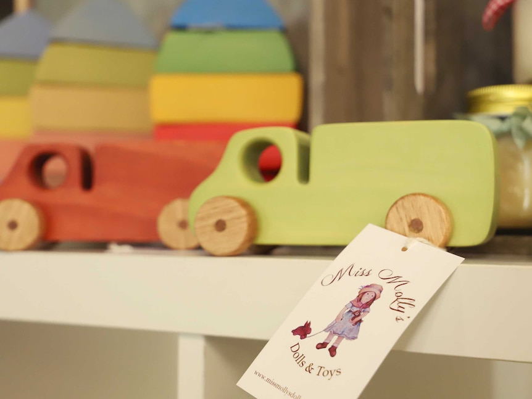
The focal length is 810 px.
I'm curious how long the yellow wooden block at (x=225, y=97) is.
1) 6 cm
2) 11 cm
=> 2) 11 cm
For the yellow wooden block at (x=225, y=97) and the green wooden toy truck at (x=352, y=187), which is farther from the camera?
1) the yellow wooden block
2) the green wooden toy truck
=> 1) the yellow wooden block
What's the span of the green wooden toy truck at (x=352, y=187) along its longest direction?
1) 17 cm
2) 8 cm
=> 1) 17 cm
